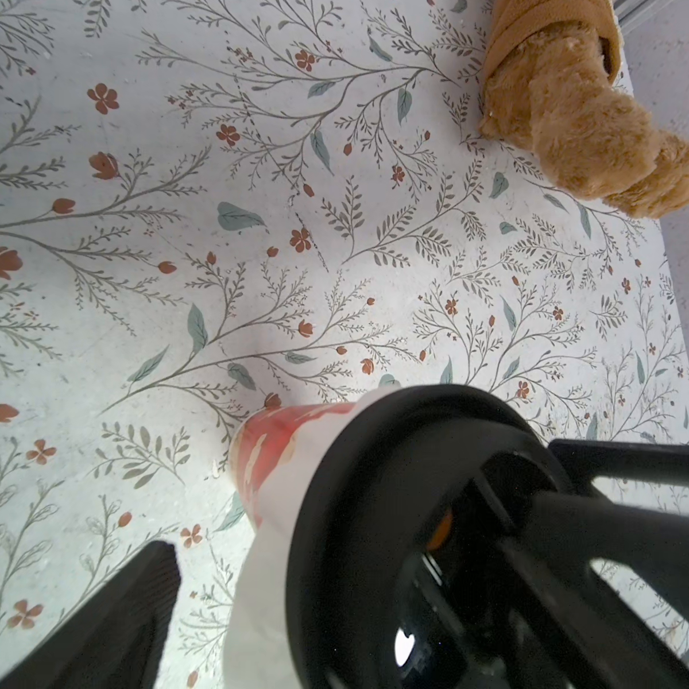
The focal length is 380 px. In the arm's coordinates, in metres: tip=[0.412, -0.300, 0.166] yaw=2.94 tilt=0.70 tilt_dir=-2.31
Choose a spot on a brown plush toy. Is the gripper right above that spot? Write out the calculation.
Brown plush toy: at (556, 111)
Spot straight below the gripper: (244, 465)
Error right in the image ≈ 0.210 m
Error up in the image ≈ 0.229 m
Image right, in the arm's axes = (cos(yaw), sin(yaw)) = (cos(2.94), sin(2.94)) = (-0.980, 0.200)
Image up, in the arm's axes = (-sin(yaw), cos(yaw)) = (-0.200, -0.980)
Move = error right × image right + error up × image up = 0.210 × (-0.980, 0.200) + 0.229 × (-0.200, -0.980) = (-0.252, -0.182) m
Goal = tip + move = (0.412, -0.300) + (-0.252, -0.182) = (0.160, -0.482) m
Length of the move = √((-0.252)² + (-0.182)²) = 0.311 m
Lined up (within 0.02 m)? 0.311 ≥ 0.02, so no
